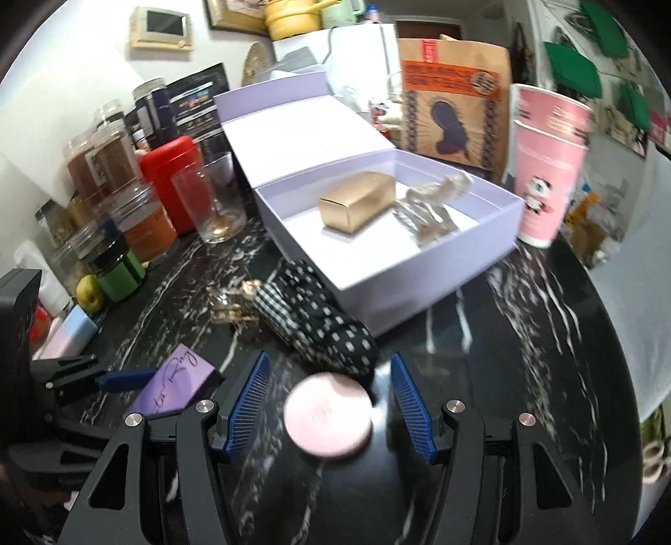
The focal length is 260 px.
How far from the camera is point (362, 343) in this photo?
13.2 centimetres

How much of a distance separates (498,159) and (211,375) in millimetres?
395

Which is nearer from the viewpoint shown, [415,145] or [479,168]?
[479,168]

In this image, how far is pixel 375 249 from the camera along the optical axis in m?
0.257

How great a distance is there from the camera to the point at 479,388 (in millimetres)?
141

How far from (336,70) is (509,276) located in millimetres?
1050

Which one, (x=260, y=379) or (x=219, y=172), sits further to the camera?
(x=219, y=172)

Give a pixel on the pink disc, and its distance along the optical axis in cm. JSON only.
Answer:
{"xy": [328, 419], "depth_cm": 12.6}

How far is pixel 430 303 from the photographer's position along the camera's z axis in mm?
199

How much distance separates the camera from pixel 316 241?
0.285 m

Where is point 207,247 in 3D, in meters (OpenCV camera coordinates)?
(-0.171, -0.053, 0.328)

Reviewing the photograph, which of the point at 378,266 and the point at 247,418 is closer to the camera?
the point at 247,418

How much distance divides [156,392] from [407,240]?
27.3cm

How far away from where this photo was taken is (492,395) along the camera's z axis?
13.5 cm

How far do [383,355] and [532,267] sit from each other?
188mm

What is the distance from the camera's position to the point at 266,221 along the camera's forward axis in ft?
1.010

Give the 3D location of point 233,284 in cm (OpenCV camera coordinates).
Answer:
(-10.2, -0.2, 25.9)

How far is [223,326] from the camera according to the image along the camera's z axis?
0.714 feet
